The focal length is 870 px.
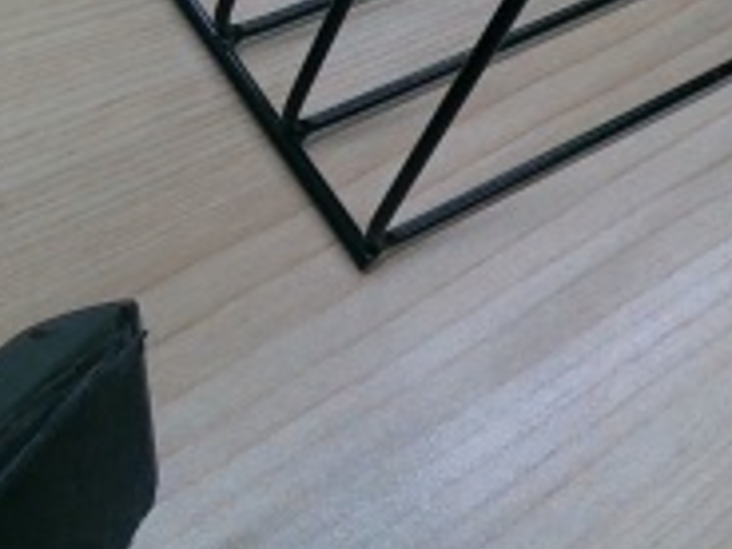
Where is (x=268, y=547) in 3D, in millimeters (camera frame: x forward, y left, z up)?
(144, 16, -45)

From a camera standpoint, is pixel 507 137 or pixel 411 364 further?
pixel 507 137

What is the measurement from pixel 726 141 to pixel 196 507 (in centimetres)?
13.6

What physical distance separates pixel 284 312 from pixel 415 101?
0.059 meters

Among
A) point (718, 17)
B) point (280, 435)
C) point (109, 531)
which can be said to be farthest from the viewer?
point (718, 17)

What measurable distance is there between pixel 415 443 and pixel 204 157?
0.075 meters

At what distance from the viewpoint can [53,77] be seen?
0.192 meters

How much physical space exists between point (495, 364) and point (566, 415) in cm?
1.6

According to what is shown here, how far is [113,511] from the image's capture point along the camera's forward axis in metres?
0.087

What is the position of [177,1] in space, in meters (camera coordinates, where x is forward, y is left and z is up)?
(0.202, 0.043, 0.062)

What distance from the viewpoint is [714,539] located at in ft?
0.474

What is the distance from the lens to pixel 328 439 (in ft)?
0.502

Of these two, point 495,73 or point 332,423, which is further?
point 495,73

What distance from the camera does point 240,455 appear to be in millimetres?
151

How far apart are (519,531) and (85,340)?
0.292 feet

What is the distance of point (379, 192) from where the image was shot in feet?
0.589

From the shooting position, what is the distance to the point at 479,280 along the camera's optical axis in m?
0.170

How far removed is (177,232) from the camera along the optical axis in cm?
17.3

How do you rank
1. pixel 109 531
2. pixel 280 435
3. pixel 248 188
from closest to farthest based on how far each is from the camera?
1. pixel 109 531
2. pixel 280 435
3. pixel 248 188

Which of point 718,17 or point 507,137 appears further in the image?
point 718,17

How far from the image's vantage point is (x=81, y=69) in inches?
7.62

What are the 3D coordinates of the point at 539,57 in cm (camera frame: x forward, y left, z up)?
(20.0, -4.1, 5.1)

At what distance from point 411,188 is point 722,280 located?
0.218 feet
